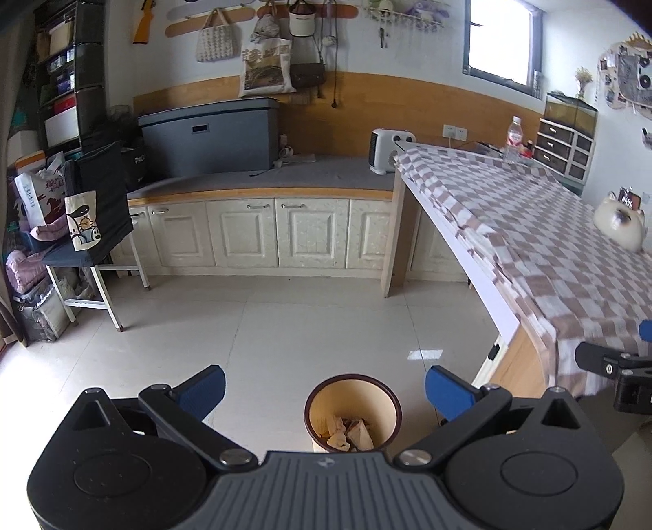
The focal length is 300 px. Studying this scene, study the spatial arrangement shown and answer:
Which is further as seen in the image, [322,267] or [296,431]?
[322,267]

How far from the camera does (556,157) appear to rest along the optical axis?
1.208 m

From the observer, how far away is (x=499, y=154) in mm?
1395

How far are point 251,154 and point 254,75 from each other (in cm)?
51.8

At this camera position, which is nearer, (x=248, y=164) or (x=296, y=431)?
(x=296, y=431)

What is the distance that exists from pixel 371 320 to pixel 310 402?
675 millimetres

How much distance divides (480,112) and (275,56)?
128.8cm

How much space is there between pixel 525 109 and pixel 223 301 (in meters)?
2.262

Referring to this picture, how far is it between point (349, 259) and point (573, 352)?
1.328 m

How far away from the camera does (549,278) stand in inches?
13.32

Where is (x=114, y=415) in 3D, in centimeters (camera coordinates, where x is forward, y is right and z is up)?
(6.9, -6.2, -3.4)

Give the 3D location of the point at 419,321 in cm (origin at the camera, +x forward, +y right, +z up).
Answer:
(136.0, 43.2, -11.0)

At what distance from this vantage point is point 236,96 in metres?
1.483

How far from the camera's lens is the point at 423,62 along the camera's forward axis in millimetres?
1340

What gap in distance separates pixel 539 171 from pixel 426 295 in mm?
843

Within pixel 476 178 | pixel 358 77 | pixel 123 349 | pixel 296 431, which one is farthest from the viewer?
pixel 358 77

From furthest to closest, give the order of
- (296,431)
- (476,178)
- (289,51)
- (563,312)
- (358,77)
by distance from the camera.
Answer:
(358,77) > (289,51) > (296,431) > (476,178) > (563,312)

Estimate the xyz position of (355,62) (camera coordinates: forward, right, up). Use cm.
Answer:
(136.4, 16.8, 135.0)

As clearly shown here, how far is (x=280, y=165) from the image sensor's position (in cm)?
149.0

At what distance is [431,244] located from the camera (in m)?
1.463

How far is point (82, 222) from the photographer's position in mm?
885

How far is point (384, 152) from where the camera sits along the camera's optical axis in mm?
1349

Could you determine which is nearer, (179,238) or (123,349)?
(123,349)
